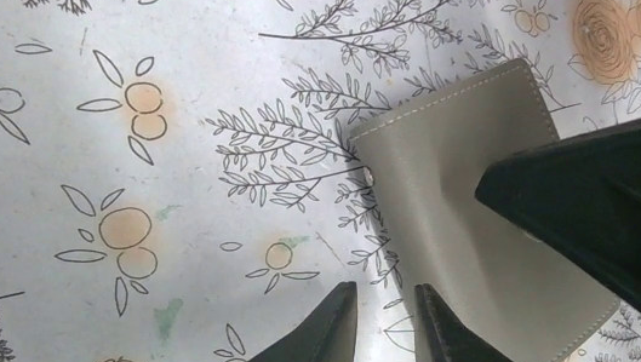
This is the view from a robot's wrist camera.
Depth to pixel (170, 156), please. Use millimeters.
Answer: around 155 mm
Report the point-to-point distance between pixel (170, 156) and pixel (490, 356). Use millimeters.
Answer: around 105 mm
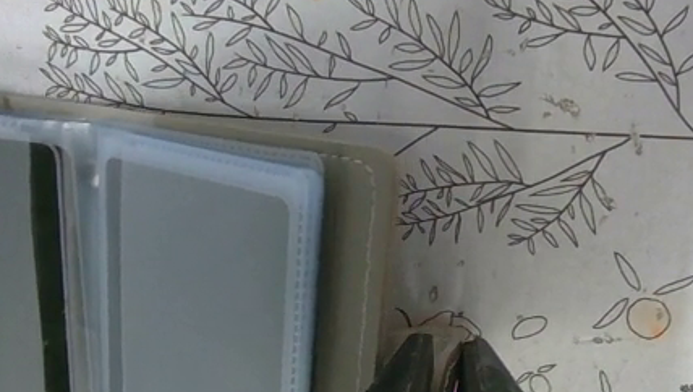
Depth to pixel (360, 214), please. Use millimeters.
Answer: around 148 mm
Report the point-to-point distance between pixel (33, 101) and pixel (360, 214). Use millimeters.
Answer: around 83 mm
